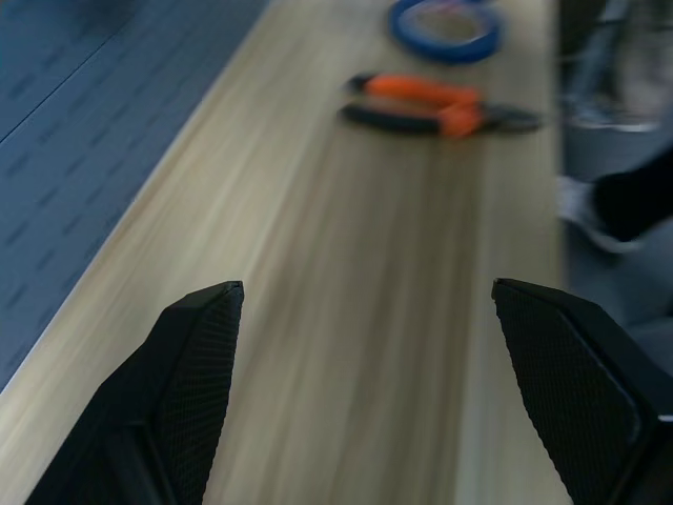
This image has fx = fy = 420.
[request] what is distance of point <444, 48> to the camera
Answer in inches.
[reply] 15.2 inches
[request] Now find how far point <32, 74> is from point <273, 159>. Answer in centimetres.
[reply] 15.5 centimetres
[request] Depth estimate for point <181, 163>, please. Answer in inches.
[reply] 12.0 inches
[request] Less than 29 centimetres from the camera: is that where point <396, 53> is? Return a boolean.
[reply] false
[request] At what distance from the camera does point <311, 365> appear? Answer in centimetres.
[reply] 22.2 centimetres
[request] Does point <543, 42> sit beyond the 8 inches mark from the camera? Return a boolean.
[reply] true
